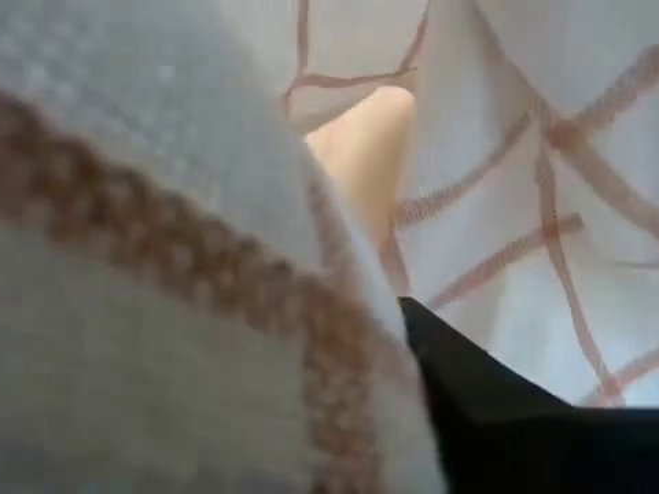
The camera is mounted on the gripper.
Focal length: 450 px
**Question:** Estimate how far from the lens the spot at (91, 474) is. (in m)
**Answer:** approximately 0.037m

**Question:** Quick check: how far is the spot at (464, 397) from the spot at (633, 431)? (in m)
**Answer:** approximately 0.031m

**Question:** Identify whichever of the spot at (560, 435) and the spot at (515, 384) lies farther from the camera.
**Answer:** the spot at (515, 384)

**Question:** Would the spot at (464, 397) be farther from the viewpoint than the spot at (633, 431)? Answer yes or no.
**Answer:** yes

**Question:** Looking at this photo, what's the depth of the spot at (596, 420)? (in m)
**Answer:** approximately 0.037m

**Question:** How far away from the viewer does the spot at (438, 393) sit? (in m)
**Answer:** approximately 0.070m

